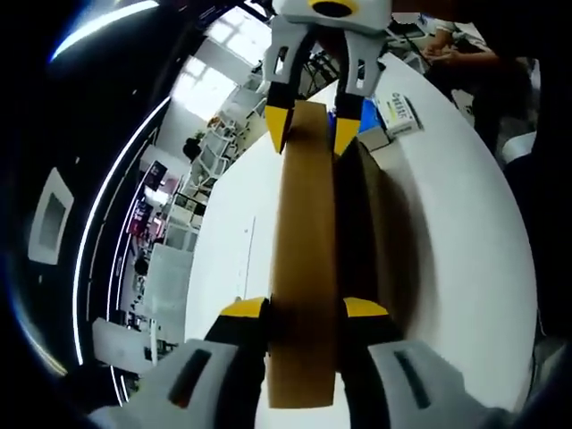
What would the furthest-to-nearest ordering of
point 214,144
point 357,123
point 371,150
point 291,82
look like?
1. point 214,144
2. point 371,150
3. point 357,123
4. point 291,82

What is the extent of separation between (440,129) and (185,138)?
6225mm

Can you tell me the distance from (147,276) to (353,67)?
122.6 centimetres

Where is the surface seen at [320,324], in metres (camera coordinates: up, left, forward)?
(-0.062, -0.012, 0.095)

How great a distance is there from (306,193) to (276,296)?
7.4 centimetres

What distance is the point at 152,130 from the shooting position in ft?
12.958

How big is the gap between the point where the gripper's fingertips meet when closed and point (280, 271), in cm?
2.4

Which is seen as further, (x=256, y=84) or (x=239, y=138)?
(x=239, y=138)

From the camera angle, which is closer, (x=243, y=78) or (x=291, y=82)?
(x=291, y=82)

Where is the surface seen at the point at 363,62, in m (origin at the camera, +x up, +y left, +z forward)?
(0.132, -0.054, 0.115)

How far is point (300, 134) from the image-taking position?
0.550 feet

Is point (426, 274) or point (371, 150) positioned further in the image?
point (371, 150)

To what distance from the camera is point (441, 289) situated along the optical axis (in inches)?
6.74

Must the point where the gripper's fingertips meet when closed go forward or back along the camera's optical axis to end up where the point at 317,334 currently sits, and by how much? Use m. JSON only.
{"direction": "back", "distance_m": 0.033}

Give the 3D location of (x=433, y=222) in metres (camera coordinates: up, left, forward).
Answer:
(-0.009, -0.183, 0.211)

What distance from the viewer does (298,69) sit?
0.412ft

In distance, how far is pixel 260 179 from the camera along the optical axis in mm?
628

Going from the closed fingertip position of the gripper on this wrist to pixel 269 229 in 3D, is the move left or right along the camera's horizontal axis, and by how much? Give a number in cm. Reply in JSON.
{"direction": "left", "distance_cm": 7.4}

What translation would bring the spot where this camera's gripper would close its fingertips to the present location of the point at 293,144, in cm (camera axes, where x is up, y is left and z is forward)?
(11.5, 0.3, 3.7)

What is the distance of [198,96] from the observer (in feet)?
12.315

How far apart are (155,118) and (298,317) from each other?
20.200 ft

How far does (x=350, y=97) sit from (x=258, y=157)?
64.5 cm

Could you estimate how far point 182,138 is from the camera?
4.649 m

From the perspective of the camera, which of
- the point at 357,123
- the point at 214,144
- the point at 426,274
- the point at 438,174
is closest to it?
the point at 357,123

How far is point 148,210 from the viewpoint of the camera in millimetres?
2520

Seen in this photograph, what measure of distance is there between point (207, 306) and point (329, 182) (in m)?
0.672

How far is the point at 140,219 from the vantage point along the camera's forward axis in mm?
2398
